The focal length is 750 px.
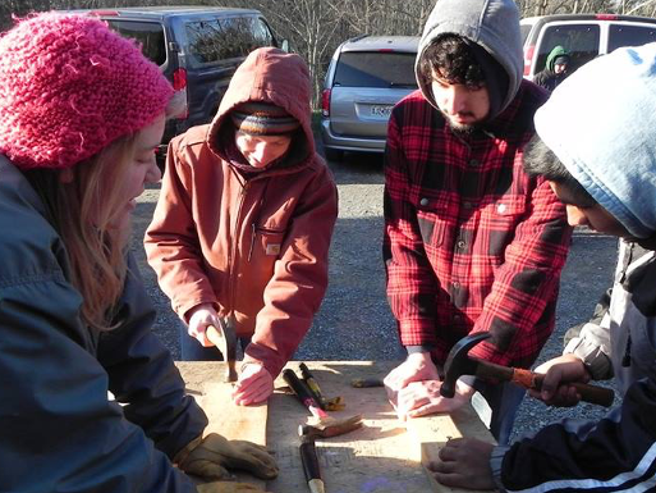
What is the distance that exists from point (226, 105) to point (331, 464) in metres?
1.23

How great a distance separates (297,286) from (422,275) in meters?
0.42

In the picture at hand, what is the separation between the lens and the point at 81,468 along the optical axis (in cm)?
127

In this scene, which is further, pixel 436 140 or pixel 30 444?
pixel 436 140

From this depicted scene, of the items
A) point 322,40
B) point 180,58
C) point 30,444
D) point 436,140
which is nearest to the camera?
point 30,444

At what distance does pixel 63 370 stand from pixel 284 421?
0.97 m

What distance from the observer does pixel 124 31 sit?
943 centimetres

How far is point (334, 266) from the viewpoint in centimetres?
714

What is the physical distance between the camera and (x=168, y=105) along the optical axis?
1476 millimetres

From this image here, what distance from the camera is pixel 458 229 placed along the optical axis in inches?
95.1

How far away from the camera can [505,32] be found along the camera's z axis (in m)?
2.18

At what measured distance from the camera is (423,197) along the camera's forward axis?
2432 mm

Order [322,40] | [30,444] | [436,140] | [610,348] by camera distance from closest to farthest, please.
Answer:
1. [30,444]
2. [610,348]
3. [436,140]
4. [322,40]

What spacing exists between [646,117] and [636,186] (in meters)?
0.12

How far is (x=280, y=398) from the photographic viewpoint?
2255 mm

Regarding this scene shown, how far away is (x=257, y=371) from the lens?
2208 mm

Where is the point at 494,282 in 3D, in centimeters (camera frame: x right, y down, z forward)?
(52, 11, 234)

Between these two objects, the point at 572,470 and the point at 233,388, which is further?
the point at 233,388

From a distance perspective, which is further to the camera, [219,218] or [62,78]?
[219,218]

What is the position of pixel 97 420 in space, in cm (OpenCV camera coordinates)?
(-39, 30, 129)

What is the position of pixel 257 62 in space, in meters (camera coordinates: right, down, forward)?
(-0.23, -0.61, 2.55)

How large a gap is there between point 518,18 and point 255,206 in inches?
40.6

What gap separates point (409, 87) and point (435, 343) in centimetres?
828
